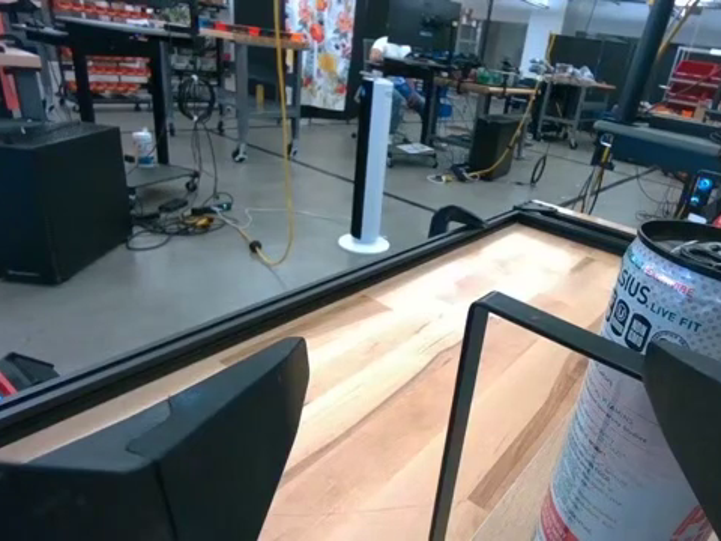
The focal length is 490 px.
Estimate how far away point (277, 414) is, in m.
0.09
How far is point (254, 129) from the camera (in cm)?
408.3
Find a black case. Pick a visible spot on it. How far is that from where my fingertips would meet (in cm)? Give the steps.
Where the fingertips would meet: at (479, 360), depth ≈ 11.0 cm
Black case: at (47, 170), depth ≈ 175.5 cm
Ahead = object depth − fingertip depth = 175.5 − 11.0 = 164.5 cm
Right of the fingertips ≈ -142.1 cm
Down from the fingertips ≈ -40.0 cm
Straight-line distance = √(ahead² + right² + down²) = √(164.5² + (-142.1)² + (-40.0)²) = 221.0 cm
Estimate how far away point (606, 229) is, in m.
0.81
